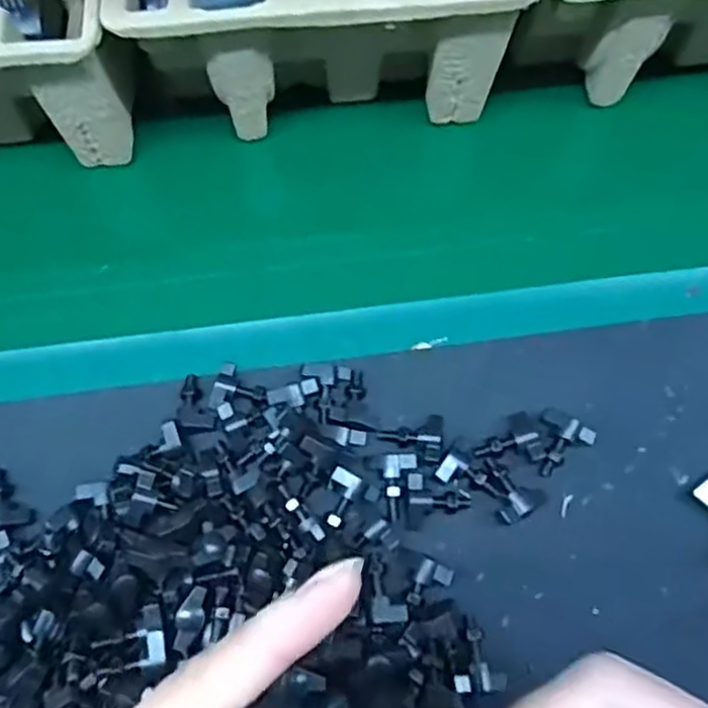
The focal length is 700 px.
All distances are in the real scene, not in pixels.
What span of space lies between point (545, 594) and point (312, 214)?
28.4 cm

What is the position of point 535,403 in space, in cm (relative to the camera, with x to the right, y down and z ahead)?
(9.3, 2.5, 36.8)

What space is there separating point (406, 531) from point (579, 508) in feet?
0.28

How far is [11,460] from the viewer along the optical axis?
1.159 ft

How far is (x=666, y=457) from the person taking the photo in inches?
14.19

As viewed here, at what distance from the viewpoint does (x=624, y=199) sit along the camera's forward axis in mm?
489

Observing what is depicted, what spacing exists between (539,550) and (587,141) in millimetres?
278

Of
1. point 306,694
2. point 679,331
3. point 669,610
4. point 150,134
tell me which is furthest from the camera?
point 150,134

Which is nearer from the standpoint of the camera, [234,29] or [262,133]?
[234,29]

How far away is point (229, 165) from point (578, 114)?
23.7 centimetres

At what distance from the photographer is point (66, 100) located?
37.5 cm

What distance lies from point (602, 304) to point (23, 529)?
32.0 centimetres

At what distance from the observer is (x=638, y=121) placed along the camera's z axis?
0.47m

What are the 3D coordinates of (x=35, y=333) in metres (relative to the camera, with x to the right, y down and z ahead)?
(-0.202, -0.013, 0.433)

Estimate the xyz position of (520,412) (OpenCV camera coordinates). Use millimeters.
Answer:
(85, 29, 367)

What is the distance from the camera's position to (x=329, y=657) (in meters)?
0.30

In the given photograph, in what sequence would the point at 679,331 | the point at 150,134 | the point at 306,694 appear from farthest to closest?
the point at 150,134 > the point at 679,331 > the point at 306,694

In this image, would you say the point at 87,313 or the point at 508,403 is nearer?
the point at 508,403

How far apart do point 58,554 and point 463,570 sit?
0.19 m

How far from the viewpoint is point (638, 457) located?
360 mm

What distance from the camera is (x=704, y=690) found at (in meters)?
0.33

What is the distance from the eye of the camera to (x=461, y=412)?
0.37 m

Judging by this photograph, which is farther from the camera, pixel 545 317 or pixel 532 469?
pixel 545 317
